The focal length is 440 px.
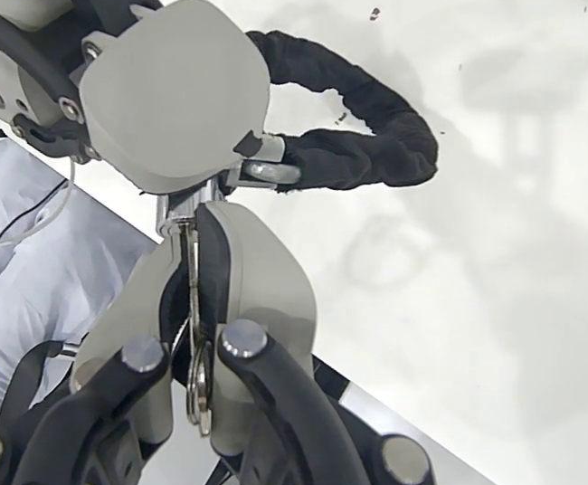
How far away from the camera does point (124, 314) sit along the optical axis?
93 millimetres

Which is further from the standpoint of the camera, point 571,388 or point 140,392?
point 571,388

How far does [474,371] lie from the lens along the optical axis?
1.276 ft

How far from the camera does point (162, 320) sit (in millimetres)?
96

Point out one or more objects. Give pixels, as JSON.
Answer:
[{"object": "key", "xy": [193, 316]}]

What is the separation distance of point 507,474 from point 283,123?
0.36m

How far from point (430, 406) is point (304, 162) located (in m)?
0.34

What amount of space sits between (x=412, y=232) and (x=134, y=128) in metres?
0.31

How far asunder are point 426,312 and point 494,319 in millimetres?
51

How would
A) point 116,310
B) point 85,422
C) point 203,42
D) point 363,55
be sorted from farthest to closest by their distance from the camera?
point 363,55
point 203,42
point 116,310
point 85,422

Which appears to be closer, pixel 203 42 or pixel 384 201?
pixel 203 42

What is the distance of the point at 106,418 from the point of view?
0.07 metres

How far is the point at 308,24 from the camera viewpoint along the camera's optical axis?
371mm

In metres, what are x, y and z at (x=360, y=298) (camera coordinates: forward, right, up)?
(0.413, 0.057, -0.050)

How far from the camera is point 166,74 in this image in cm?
11.0

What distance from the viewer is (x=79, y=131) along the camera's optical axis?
0.14 m

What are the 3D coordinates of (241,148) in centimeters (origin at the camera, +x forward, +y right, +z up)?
(12.1, -1.5, 2.7)

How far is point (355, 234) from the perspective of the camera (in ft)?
1.32
